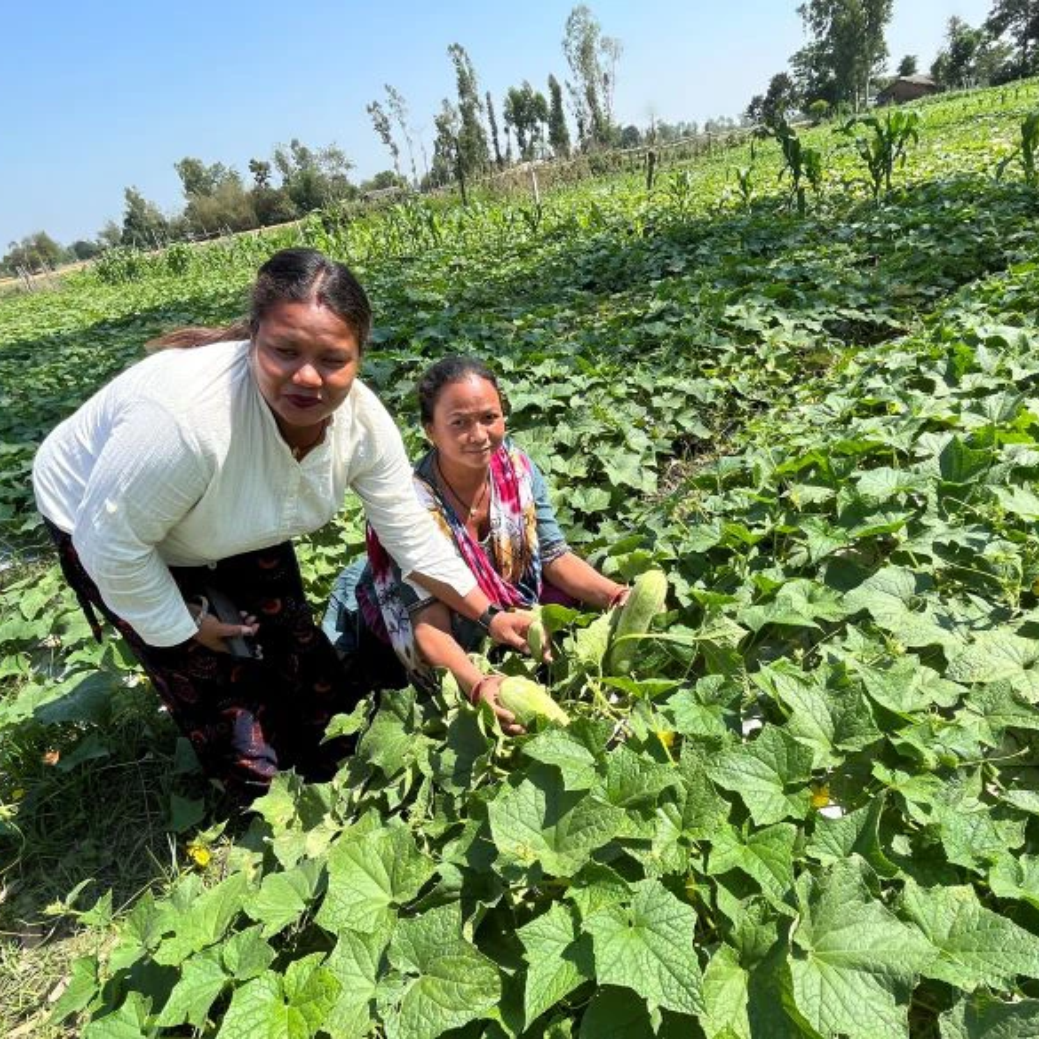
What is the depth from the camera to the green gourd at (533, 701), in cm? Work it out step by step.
Edges: (515, 676), (561, 725)
True size parallel to the image plane ≈ 16.7 cm
Size in pixels = √((561 − 515)² + (725 − 676)²) = 67 px
Focal length ≈ 760 px
Depth = focal length × true size / size in pixels = 760 × 16.7 / 67 = 189.4 cm
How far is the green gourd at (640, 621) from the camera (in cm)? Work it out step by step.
Edges: (665, 574), (610, 673)
True size parallel to the image plane ≈ 32.6 cm
Size in pixels = √((665 − 610)² + (673 − 574)²) = 113 px
Depth = focal length × true size / size in pixels = 760 × 32.6 / 113 = 219.3 cm
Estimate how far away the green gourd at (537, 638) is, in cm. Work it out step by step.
Edges: (534, 619), (540, 660)
True size parallel to the image plane ≈ 12.1 cm
Size in pixels = √((540 − 534)² + (660 − 619)²) = 41 px
Depth = focal length × true size / size in pixels = 760 × 12.1 / 41 = 224.3 cm
